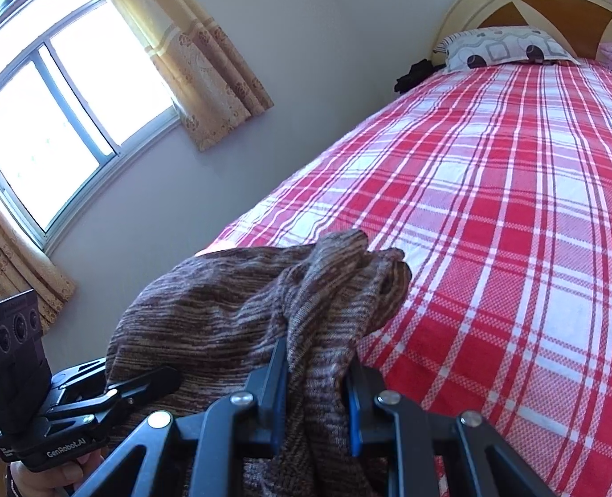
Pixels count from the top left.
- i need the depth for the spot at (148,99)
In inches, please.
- It's roughly 39.8 in from the lens.
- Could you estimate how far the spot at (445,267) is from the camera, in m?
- Close to 0.215 m.
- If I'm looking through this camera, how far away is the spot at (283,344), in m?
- Estimated at 0.103 m.
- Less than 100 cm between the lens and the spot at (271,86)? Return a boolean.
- false
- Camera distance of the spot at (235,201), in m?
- Depth: 1.290 m.
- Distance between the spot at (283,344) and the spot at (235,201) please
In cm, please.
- Looks like 126.3 cm.
